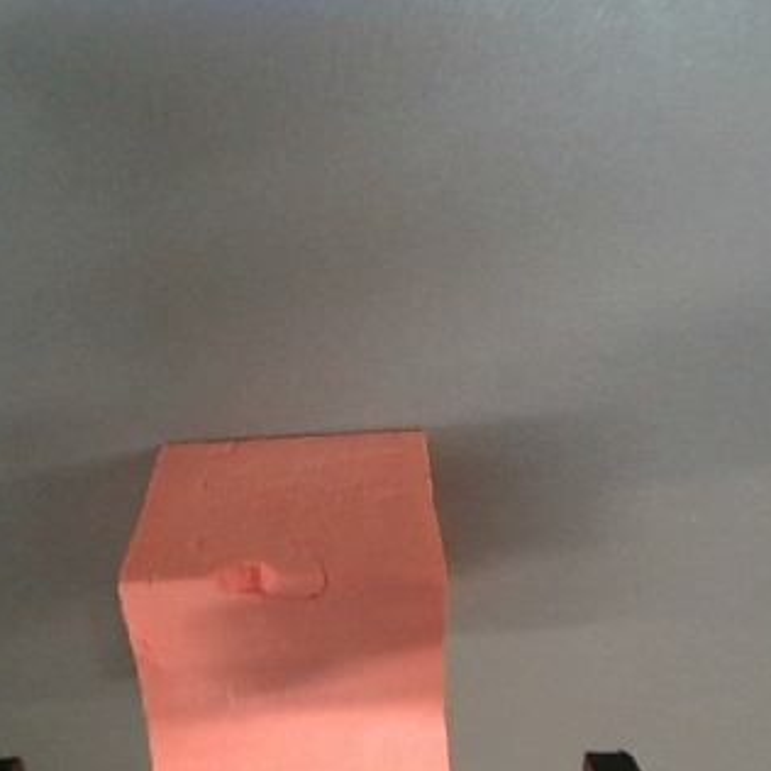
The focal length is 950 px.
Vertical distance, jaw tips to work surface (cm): 8.4
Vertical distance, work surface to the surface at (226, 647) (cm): 5.6
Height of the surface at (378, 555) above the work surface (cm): 4.8
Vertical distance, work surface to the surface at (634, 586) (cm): 0.0
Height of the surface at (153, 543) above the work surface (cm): 4.2
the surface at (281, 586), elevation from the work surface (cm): 5.5
